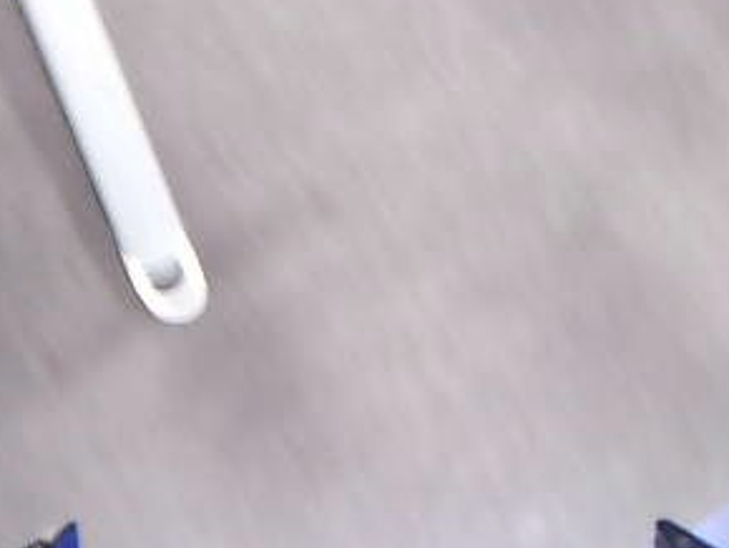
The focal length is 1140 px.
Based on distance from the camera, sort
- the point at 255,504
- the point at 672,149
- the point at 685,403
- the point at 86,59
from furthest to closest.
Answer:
the point at 672,149, the point at 685,403, the point at 86,59, the point at 255,504

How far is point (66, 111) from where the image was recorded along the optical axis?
0.34 m

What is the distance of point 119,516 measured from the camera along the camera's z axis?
12.30 inches

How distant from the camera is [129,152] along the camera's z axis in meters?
0.34

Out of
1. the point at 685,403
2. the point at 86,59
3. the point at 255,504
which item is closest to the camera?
the point at 255,504

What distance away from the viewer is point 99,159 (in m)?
0.34

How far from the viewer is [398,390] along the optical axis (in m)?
0.35

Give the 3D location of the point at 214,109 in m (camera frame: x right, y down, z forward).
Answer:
(-0.047, -0.052, 0.363)

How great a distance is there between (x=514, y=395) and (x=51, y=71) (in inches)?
6.77

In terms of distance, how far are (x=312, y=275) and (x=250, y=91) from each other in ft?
0.21

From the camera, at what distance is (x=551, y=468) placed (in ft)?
1.16

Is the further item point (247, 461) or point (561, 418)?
point (561, 418)

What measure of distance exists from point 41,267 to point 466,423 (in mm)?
135

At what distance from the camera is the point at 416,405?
0.35 metres

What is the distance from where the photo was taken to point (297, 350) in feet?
1.12

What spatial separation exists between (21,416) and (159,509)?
46mm

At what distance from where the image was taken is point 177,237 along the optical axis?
341 mm

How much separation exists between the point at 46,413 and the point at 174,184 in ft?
0.26

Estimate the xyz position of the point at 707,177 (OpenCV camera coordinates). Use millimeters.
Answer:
(121, -34, 406)

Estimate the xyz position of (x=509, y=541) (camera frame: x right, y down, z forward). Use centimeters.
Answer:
(4.4, 8.1, 34.0)

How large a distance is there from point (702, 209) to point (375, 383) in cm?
13.9

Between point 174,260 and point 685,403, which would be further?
point 685,403
